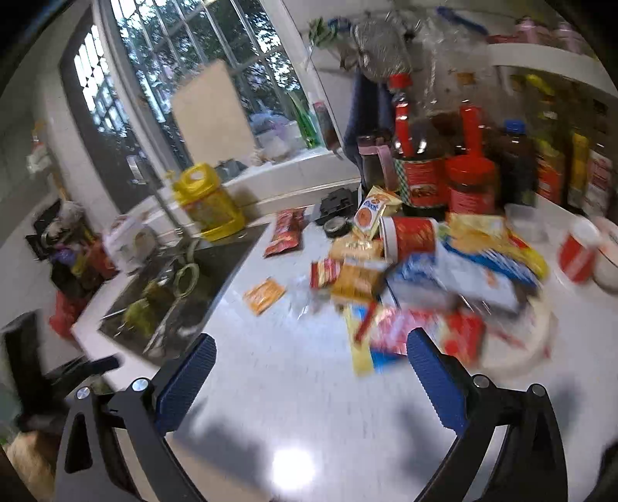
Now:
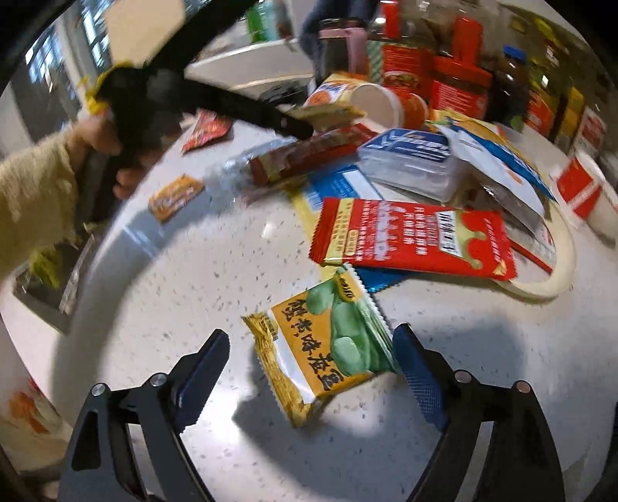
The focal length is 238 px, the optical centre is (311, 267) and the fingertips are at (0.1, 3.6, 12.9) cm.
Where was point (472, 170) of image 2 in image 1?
[454, 291]
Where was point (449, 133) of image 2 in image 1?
[443, 259]
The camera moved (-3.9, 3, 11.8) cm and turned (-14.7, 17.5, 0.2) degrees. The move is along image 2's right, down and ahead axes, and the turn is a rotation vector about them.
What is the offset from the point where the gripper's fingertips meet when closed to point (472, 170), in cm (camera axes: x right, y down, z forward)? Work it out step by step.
In image 1: (454, 291)
Lens distortion: too large to triangulate
Estimated depth ≈ 12.3 cm
Right of the camera ≈ 10.8 cm
Down from the camera ≈ -6.6 cm
Offset = (right, down, depth) - fingertips = (10.8, -6.6, 12.3) - (0.1, 3.6, 12.9) = (10.7, -10.2, -0.6) cm
Is that point where the fingertips would close? no
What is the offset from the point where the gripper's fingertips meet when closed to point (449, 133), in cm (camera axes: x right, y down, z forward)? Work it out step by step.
In image 1: (443, 259)
Lens distortion: too large to triangulate
Estimated depth ≈ 13.5 cm
Right of the camera ≈ 10.4 cm
Down from the camera ≈ -10.1 cm
Offset = (right, down, depth) - fingertips = (10.4, -10.1, 13.5) - (0.1, 3.6, 12.9) = (10.3, -13.7, 0.6) cm
Is that point where the fingertips would close? no
